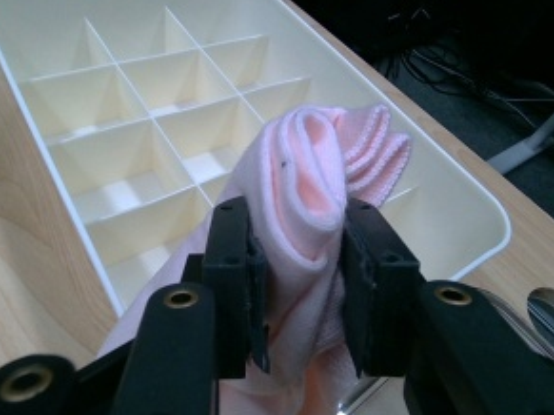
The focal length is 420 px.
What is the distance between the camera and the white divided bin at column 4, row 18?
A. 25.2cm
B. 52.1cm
A
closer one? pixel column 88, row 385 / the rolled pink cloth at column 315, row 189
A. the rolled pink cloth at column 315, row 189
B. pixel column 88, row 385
B
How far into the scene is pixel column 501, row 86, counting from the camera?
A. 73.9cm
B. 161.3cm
B
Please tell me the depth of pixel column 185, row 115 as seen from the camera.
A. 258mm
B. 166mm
A
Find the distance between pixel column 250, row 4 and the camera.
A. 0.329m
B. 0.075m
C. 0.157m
A
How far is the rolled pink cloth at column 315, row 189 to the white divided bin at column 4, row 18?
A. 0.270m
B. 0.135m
A
